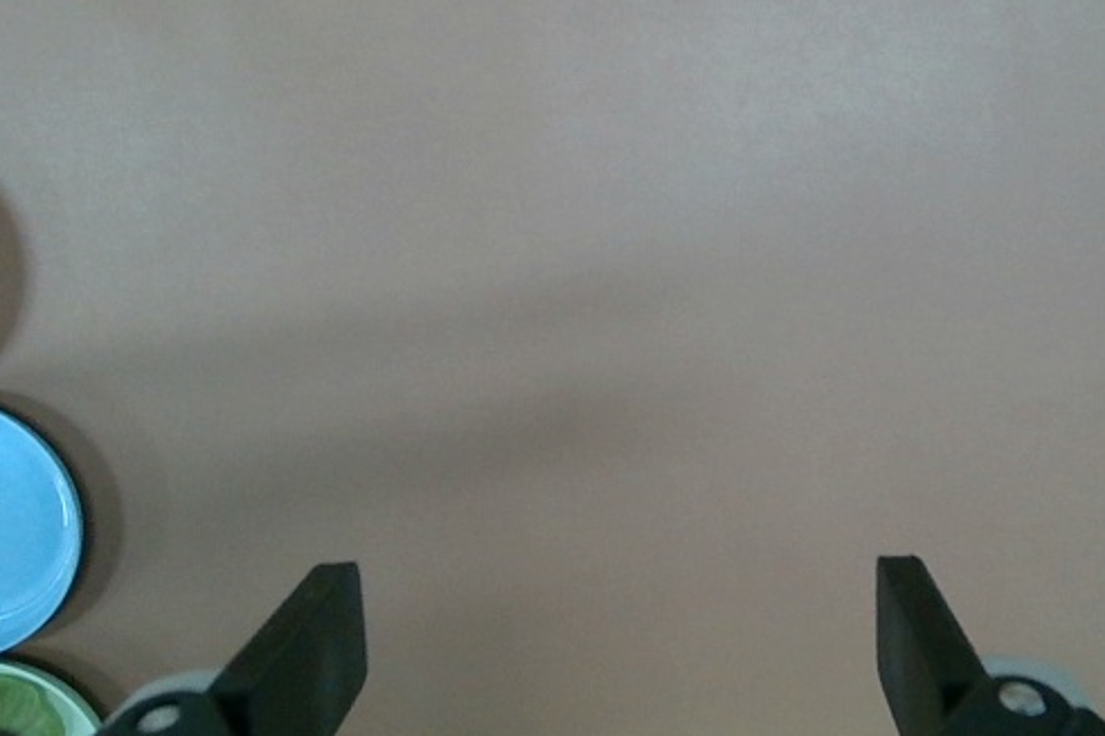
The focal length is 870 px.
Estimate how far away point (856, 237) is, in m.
0.624
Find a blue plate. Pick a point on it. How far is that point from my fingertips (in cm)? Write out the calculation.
Where the fingertips would meet: at (622, 570), depth ≈ 16.4 cm
Blue plate: at (16, 503), depth ≈ 64.1 cm
Ahead = object depth - fingertip depth = 64.1 - 16.4 = 47.7 cm
Right of the fingertips ≈ -48.2 cm
Down from the fingertips ≈ 12.6 cm
Distance = √(ahead² + right² + down²) = √(47.7² + (-48.2)² + 12.6²) = 69.0 cm
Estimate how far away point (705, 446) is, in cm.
64.1
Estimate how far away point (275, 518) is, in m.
0.649
